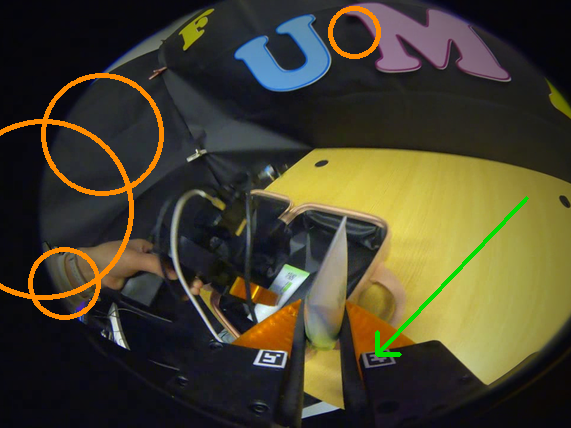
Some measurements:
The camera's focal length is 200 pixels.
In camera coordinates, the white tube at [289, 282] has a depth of 33.1 cm.
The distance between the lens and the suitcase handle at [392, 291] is 24.7 cm.
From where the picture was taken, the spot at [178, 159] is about 72.4 cm away.
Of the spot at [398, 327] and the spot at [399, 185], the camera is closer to the spot at [398, 327].
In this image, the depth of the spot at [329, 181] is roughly 61.7 cm.
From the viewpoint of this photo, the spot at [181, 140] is 70.3 cm away.
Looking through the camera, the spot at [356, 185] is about 53.1 cm away.
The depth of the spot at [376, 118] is 48.5 cm.
